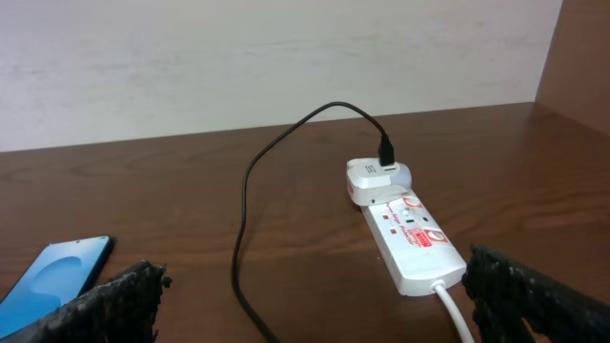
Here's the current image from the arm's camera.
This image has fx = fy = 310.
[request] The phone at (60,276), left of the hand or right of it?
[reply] Left.
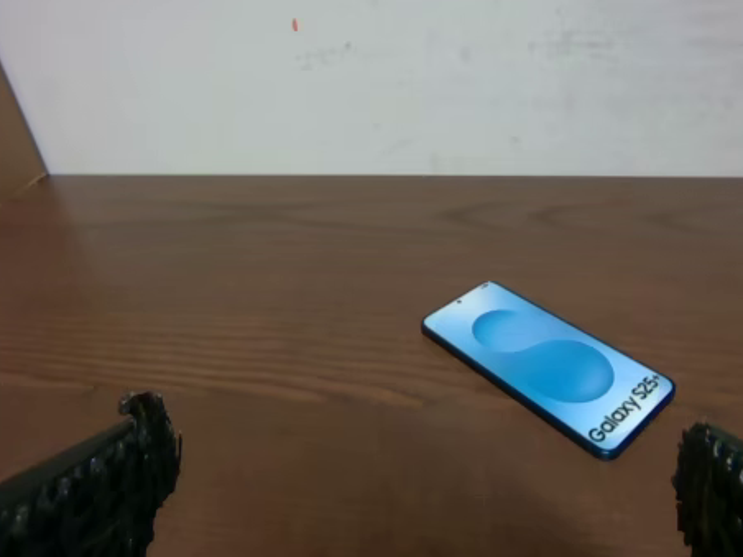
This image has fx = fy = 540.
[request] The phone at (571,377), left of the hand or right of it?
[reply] Right.
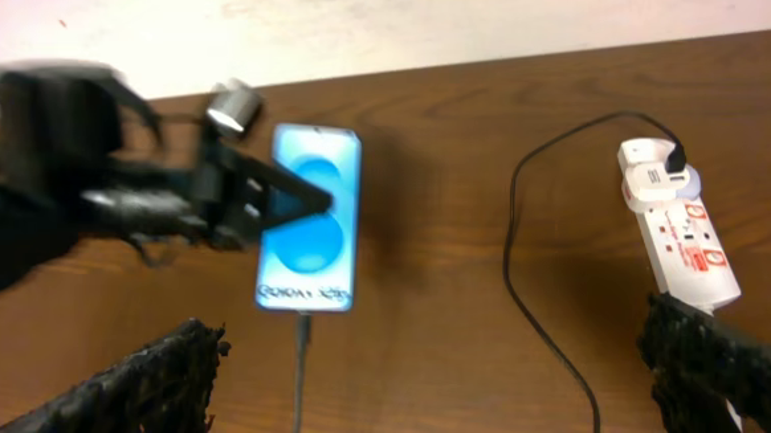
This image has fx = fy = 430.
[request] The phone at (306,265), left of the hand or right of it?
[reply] Left.
